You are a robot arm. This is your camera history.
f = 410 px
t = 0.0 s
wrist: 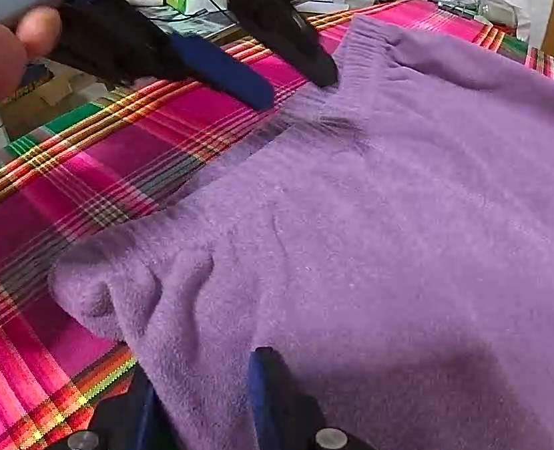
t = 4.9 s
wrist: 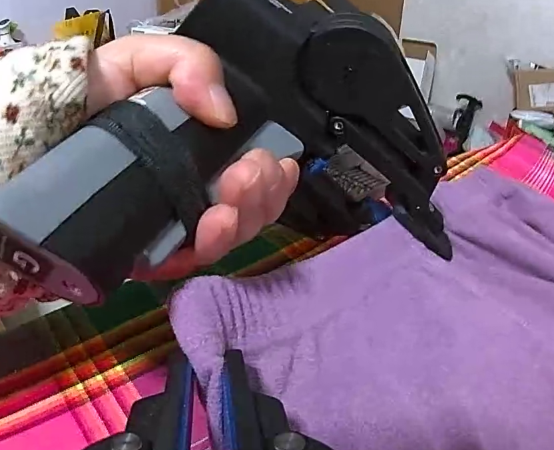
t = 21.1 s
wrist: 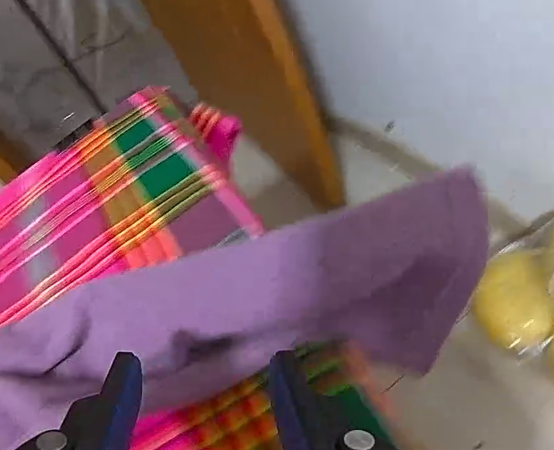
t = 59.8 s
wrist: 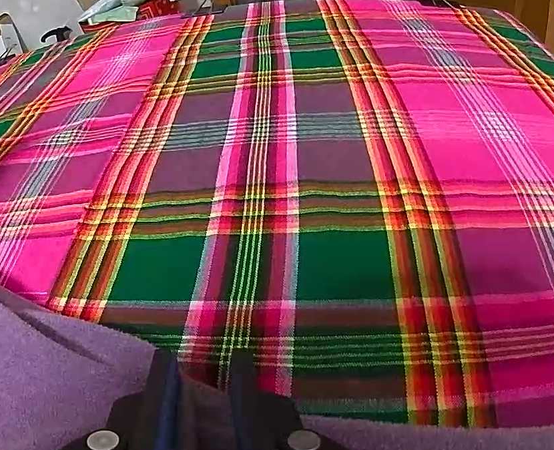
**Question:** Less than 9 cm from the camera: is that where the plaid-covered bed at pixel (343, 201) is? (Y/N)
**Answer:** N

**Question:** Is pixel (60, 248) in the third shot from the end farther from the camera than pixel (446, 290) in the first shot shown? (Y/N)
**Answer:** N

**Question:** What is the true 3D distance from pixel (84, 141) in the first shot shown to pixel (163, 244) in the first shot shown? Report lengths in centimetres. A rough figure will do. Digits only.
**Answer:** 11

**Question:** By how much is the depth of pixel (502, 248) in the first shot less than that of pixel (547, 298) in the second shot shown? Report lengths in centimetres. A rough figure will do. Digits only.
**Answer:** 4

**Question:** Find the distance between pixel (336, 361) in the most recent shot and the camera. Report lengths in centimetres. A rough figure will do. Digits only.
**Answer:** 13

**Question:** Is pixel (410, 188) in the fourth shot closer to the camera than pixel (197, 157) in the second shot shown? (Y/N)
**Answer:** N

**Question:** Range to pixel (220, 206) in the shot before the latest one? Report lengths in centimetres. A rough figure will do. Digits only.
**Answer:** 22

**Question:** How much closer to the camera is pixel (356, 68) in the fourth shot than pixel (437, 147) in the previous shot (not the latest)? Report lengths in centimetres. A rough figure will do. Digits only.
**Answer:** 66

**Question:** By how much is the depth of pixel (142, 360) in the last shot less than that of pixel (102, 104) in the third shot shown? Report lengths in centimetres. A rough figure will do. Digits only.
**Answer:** 147

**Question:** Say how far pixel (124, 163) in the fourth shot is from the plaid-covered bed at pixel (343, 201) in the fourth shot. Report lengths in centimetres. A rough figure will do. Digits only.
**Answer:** 13

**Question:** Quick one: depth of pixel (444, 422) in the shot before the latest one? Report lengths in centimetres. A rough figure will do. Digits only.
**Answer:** 69

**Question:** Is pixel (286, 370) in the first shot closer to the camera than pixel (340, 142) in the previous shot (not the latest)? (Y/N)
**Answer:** Y

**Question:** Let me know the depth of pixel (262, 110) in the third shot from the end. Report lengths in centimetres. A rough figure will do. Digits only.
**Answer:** 14

